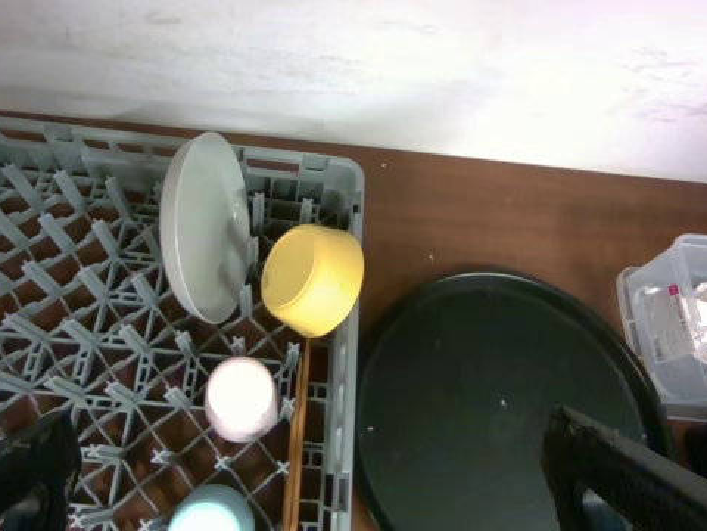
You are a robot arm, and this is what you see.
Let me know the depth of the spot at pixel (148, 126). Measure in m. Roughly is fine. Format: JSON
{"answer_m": 0.63}

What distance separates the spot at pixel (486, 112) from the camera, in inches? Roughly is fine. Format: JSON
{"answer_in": 25}

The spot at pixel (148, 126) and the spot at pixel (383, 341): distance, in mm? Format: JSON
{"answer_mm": 428}

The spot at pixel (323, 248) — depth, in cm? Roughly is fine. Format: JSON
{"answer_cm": 46}

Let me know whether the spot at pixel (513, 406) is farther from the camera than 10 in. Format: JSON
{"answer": true}

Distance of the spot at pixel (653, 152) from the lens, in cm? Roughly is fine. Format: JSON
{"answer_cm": 70}

